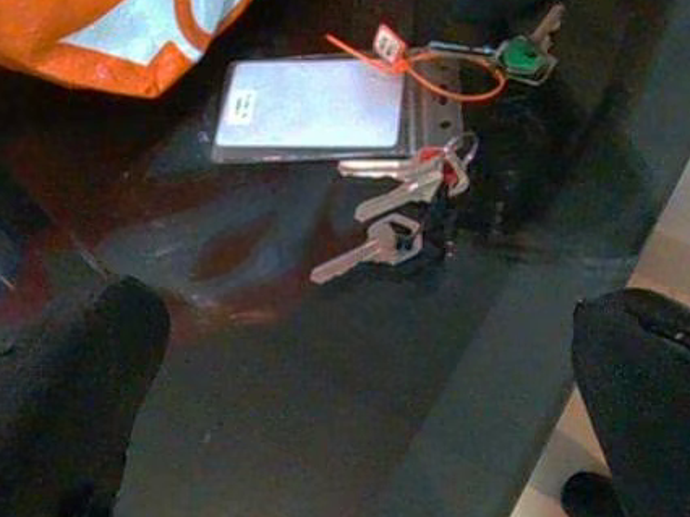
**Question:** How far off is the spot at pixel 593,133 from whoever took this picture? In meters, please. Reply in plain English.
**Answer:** The camera sees the spot at pixel 593,133 at a depth of 0.276 m.

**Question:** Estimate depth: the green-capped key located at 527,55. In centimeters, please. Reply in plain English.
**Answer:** The camera is separated from the green-capped key located at 527,55 by 28.6 cm.

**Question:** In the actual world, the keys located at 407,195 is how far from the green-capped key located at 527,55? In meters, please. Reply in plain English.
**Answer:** The vector from the keys located at 407,195 to the green-capped key located at 527,55 has a length of 0.086 m.

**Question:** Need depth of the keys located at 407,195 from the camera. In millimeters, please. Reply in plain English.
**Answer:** In camera coordinates, the keys located at 407,195 has a depth of 260 mm.

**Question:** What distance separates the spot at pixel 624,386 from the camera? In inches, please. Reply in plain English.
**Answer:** Looking through the camera, the spot at pixel 624,386 is about 3.5 in away.

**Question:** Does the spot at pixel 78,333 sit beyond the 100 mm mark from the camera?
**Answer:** no

